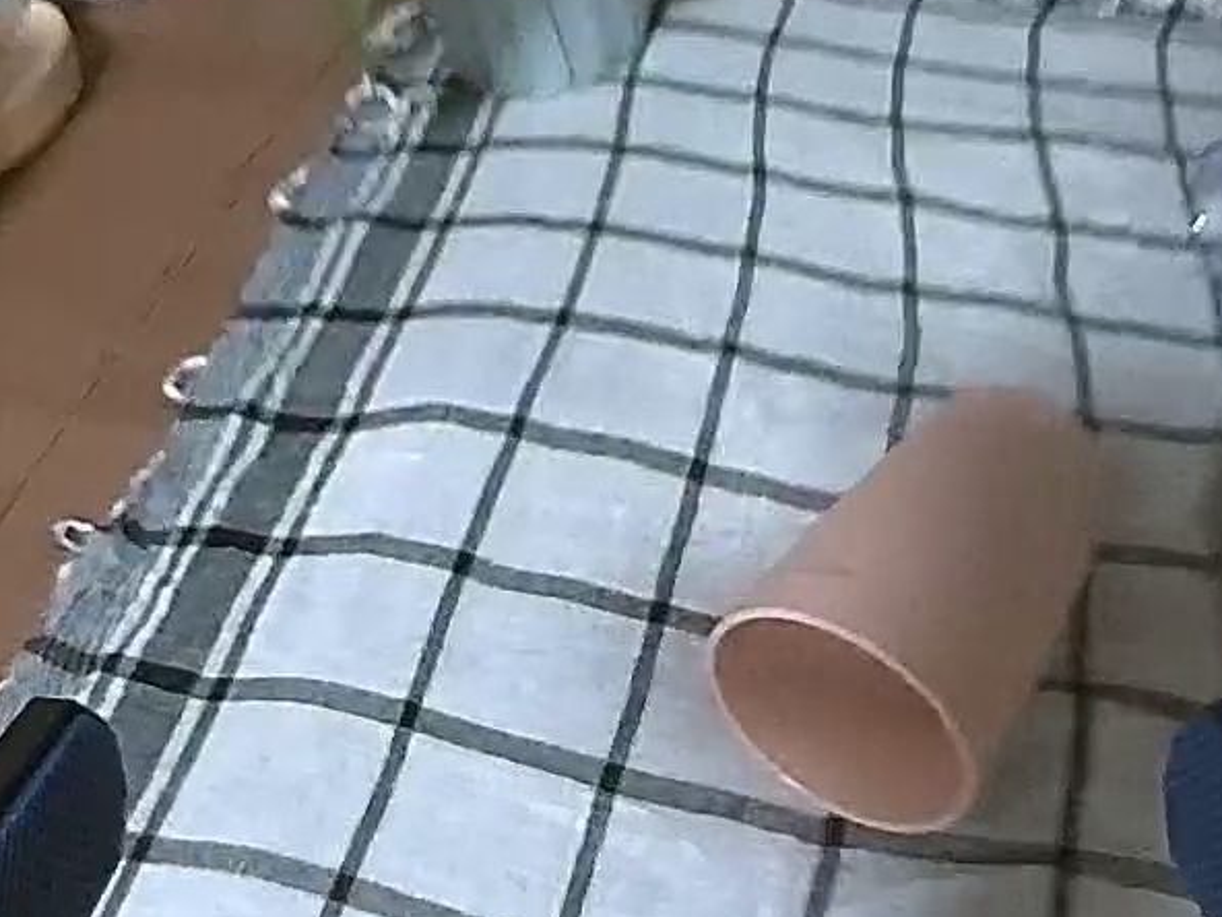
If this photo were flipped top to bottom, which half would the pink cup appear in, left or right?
Right.
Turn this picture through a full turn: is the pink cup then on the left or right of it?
Right.
